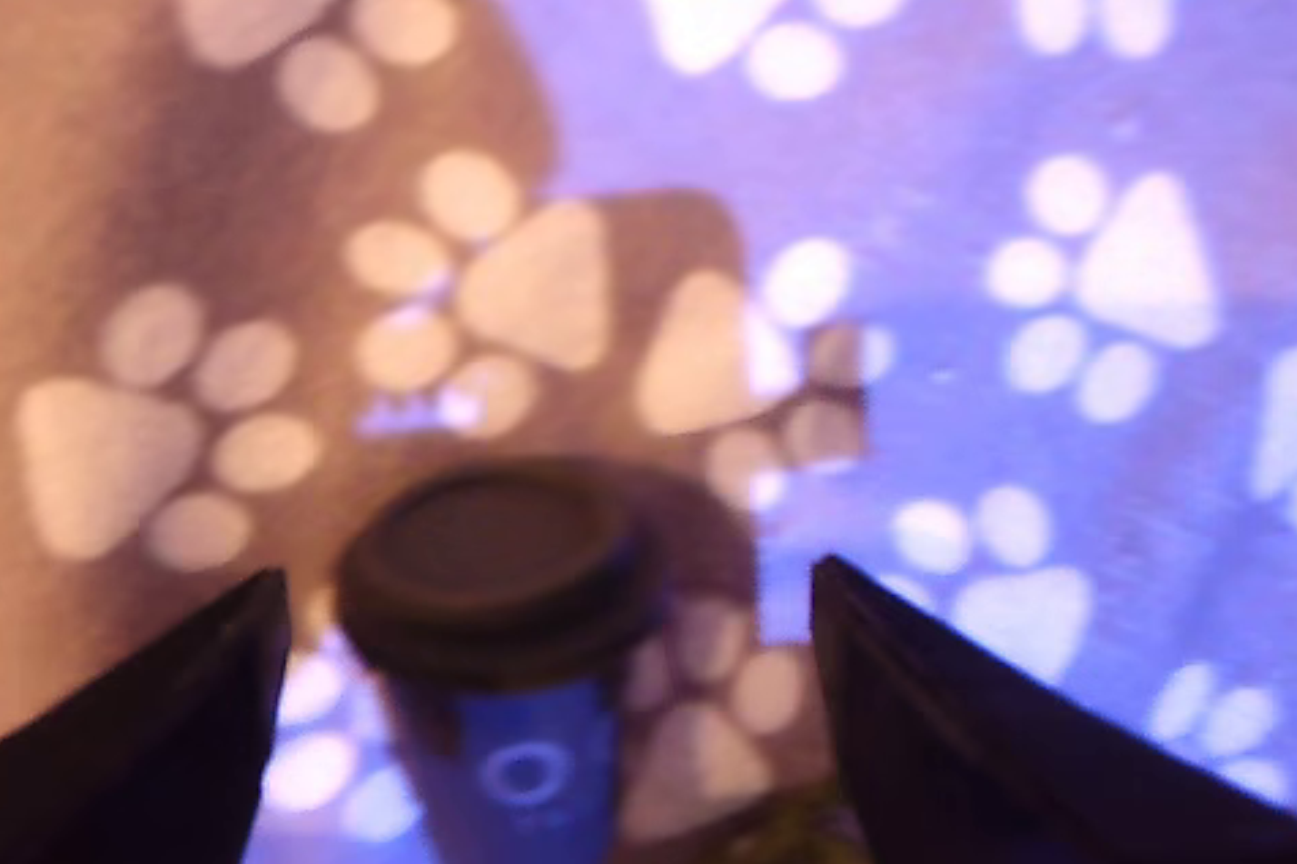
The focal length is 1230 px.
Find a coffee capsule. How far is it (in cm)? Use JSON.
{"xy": [497, 690], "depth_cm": 12.0}
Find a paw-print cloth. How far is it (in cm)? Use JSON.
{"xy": [927, 74], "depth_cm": 15.0}
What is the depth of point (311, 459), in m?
0.144
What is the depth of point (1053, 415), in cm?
16.0
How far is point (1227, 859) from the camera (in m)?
0.063
